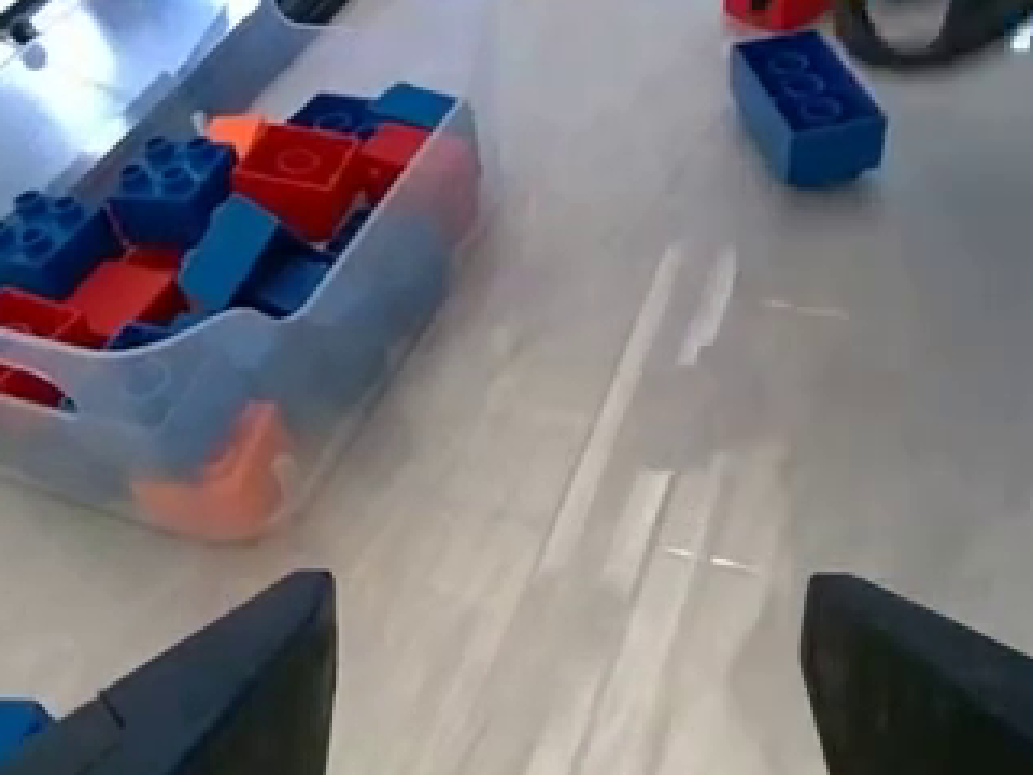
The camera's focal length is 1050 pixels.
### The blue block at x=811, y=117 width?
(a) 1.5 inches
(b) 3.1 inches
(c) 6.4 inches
a

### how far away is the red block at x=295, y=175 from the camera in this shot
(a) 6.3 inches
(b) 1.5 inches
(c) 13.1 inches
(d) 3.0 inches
c

